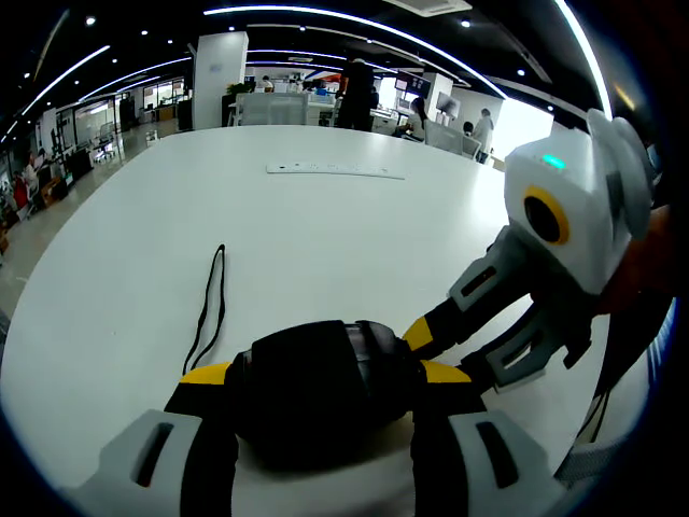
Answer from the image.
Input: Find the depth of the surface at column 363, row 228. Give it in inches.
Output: 11.2 inches.
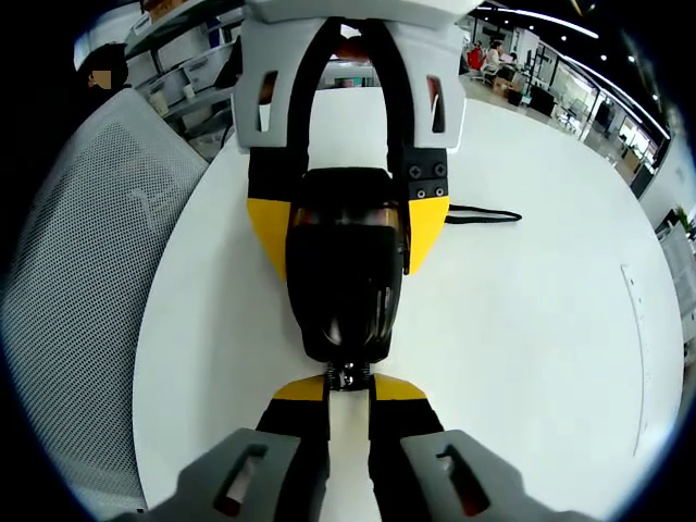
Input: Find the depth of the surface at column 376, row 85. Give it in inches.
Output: 27.0 inches.
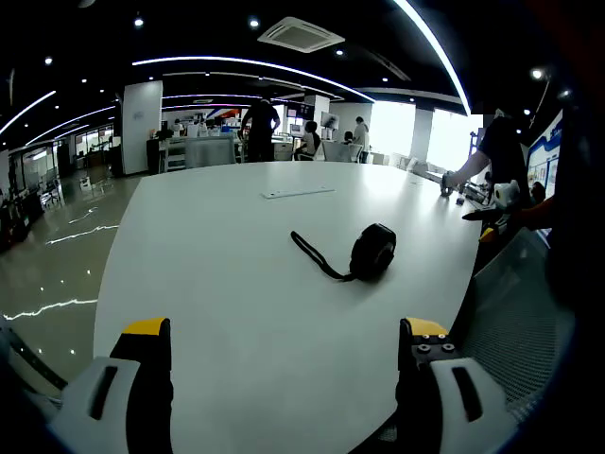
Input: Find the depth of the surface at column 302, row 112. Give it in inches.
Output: 143.8 inches.
